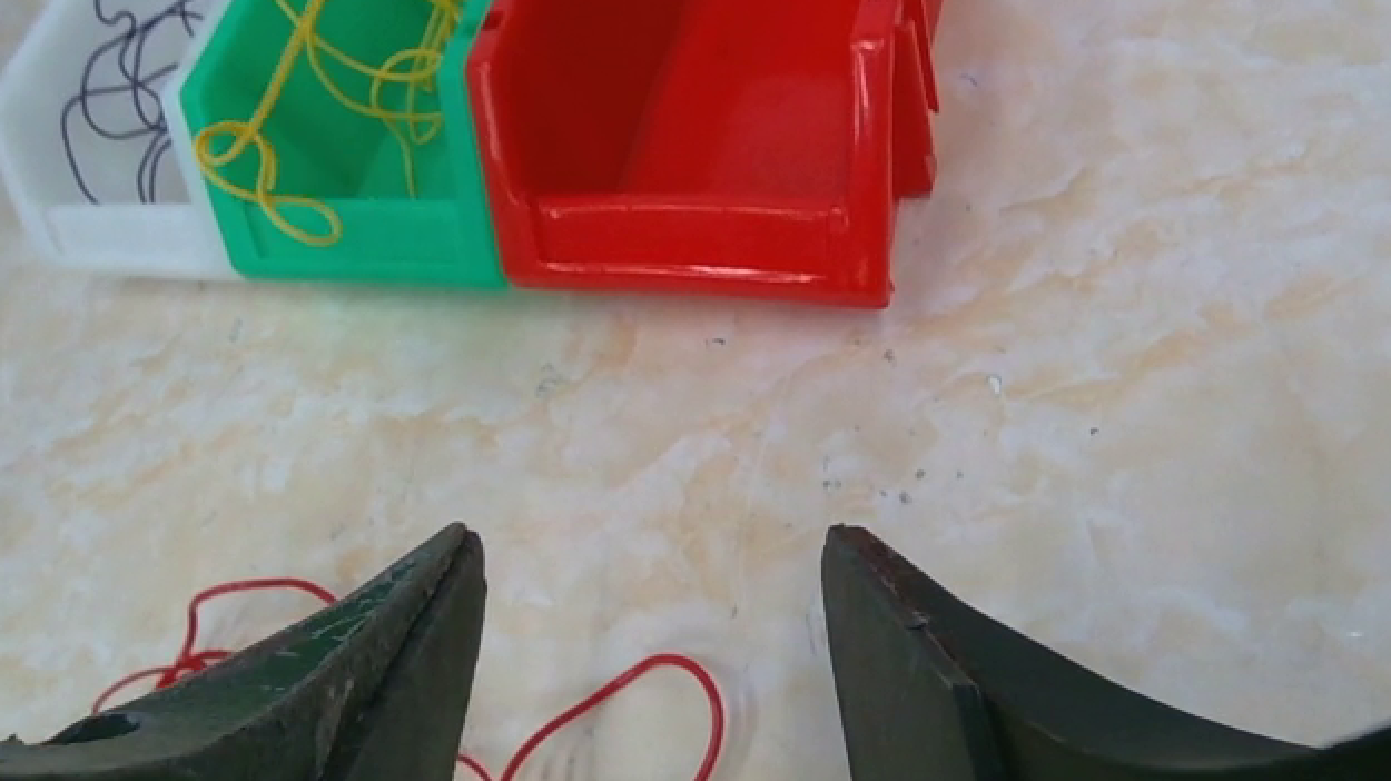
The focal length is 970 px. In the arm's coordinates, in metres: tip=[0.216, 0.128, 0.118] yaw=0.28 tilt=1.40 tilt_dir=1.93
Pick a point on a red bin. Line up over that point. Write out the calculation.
Red bin: pixel (704, 85)
Where the gripper would land: (830, 698)
Error right in the picture: about -0.027 m
Error up in the picture: about 0.215 m
Picture right, in the arm's axes = (cos(yaw), sin(yaw)) = (cos(0.28), sin(0.28)) = (0.961, 0.276)
Picture up, in the arm's axes = (-sin(yaw), cos(yaw)) = (-0.276, 0.961)
Move = error right * picture right + error up * picture up = -0.027 * (0.961, 0.276) + 0.215 * (-0.276, 0.961) = (-0.085, 0.199) m
Goal = tip + move = (0.216, 0.128) + (-0.085, 0.199) = (0.131, 0.327) m
Length of the move = sqrt((-0.085)^2 + 0.199^2) = 0.216 m
Lined up before the move (within 0.02 m)? 0.216 >= 0.02, so no
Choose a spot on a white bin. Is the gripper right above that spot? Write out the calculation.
White bin: pixel (114, 219)
Where the gripper would land: (830, 698)
Error right in the picture: about -0.260 m
Error up in the picture: about 0.195 m
Picture right, in the arm's axes = (cos(yaw), sin(yaw)) = (cos(0.28), sin(0.28)) = (0.961, 0.276)
Picture up, in the arm's axes = (-sin(yaw), cos(yaw)) = (-0.276, 0.961)
Move = error right * picture right + error up * picture up = -0.260 * (0.961, 0.276) + 0.195 * (-0.276, 0.961) = (-0.304, 0.116) m
Goal = tip + move = (0.216, 0.128) + (-0.304, 0.116) = (-0.088, 0.244) m
Length of the move = sqrt((-0.304)^2 + 0.116^2) = 0.325 m
Lined up (within 0.02 m)? 0.325 >= 0.02, so no
